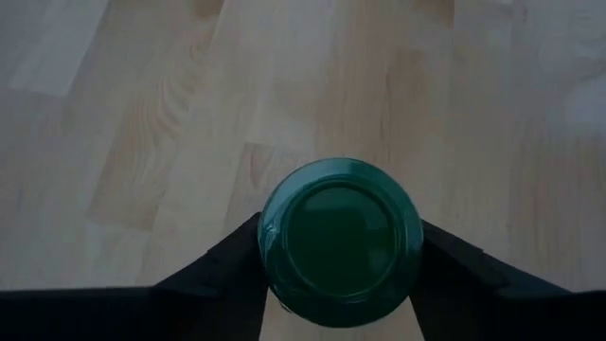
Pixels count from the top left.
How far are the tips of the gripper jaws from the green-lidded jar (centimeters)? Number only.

2.8

